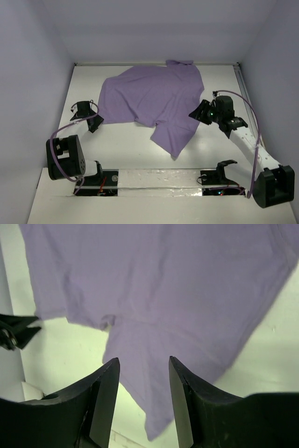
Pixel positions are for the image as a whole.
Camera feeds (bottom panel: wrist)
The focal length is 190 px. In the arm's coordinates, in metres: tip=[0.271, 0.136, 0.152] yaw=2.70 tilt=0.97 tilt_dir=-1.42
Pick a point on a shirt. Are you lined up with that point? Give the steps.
Shirt: pixel (163, 294)
Going straight down, the gripper lands at: (205, 341)
Gap right in the image ≈ -0.063 m
Gap up in the image ≈ 0.066 m
Image right, in the arm's axes = (cos(yaw), sin(yaw)) = (cos(2.70), sin(2.70)) = (-0.904, 0.427)
Image up, in the arm's axes = (-sin(yaw), cos(yaw)) = (-0.427, -0.904)
Move = gap right · image right + gap up · image up = -0.063 · (-0.904, 0.427) + 0.066 · (-0.427, -0.904) = (0.029, -0.087) m
Target = tip + move = (0.271, 0.136) + (0.029, -0.087) = (0.300, 0.049) m
Distance to move = √(0.029² + (-0.087)²) = 0.092 m
Lined up (within 0.02 m)? 0.092 ≥ 0.02, so no
